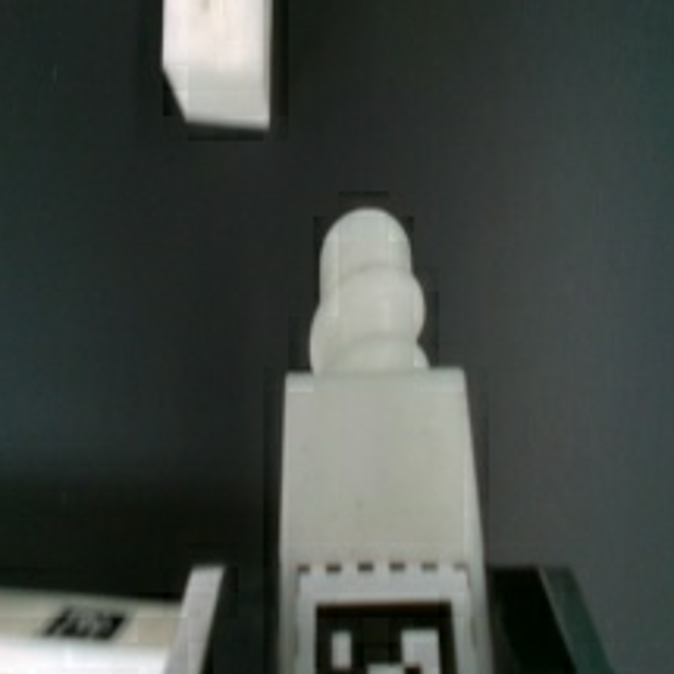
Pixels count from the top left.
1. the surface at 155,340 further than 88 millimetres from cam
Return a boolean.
true
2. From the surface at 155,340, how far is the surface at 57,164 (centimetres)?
approx. 4.9 centimetres
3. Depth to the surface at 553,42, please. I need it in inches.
approx. 7.7 inches
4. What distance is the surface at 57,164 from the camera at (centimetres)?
approx. 17.9 centimetres
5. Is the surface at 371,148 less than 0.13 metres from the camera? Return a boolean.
false
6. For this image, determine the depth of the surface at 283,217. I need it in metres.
approx. 0.184 metres
